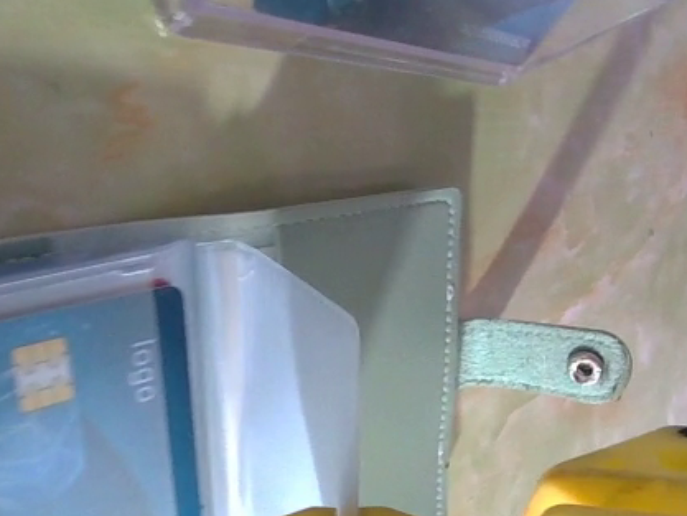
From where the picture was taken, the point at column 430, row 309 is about 16.9 centimetres away.
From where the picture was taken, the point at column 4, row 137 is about 10.4 centimetres away.
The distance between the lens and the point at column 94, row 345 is 10.7 centimetres.
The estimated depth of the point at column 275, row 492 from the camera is 13.3 centimetres.
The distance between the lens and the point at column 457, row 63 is 16.7 centimetres.
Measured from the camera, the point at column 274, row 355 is 12.8 centimetres away.
